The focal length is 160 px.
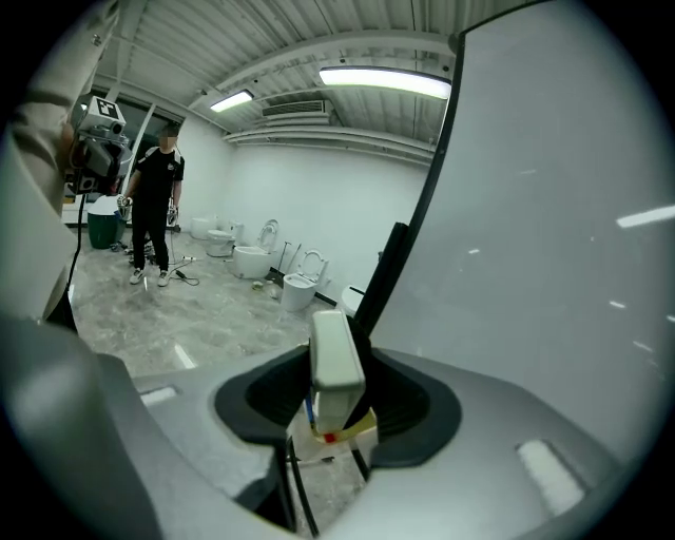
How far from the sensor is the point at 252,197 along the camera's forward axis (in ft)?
9.629

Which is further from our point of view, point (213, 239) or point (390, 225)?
point (213, 239)

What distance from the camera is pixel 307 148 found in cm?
247.2

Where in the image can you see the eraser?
[335,360]

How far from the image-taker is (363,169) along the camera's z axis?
2.212m

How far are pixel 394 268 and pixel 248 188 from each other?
3865 mm

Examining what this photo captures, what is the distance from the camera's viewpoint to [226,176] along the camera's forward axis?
321.7cm

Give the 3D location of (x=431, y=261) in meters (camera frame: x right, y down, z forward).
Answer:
(0.098, -0.009, 0.152)

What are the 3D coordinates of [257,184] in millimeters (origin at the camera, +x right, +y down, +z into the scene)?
(-1681, -1799, 2873)

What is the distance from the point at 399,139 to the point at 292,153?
199.3cm

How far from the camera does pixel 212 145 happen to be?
100.81 inches

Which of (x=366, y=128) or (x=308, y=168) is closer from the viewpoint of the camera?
(x=366, y=128)

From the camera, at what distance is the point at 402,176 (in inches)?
80.57

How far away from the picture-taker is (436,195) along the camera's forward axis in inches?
6.37

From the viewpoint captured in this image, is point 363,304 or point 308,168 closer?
point 363,304

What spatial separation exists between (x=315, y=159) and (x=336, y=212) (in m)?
1.092

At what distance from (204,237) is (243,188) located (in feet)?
4.677

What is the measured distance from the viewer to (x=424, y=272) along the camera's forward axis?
15.7cm
